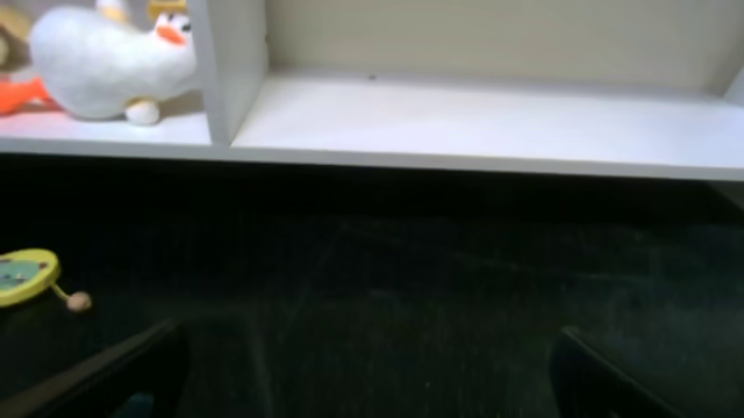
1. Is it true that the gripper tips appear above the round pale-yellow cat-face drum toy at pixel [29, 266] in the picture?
No
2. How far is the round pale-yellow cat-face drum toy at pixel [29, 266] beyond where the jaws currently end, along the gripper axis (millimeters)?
~142 millimeters
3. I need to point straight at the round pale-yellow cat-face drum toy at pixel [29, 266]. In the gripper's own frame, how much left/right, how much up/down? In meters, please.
Left: 0.246 meters; down: 0.088 meters
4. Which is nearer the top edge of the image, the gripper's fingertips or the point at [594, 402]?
The gripper's fingertips
